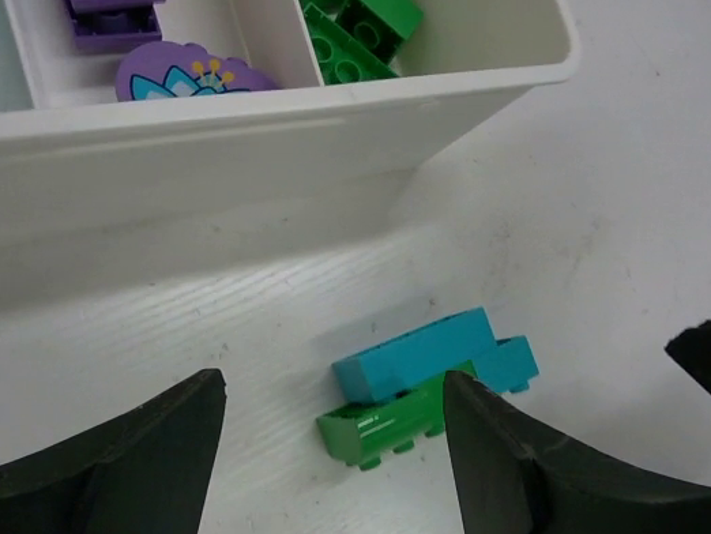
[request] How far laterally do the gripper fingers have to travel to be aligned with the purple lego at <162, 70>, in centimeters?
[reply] Left by 6.5 cm
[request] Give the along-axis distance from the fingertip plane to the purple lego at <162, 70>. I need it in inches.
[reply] Approx. 4.3 in
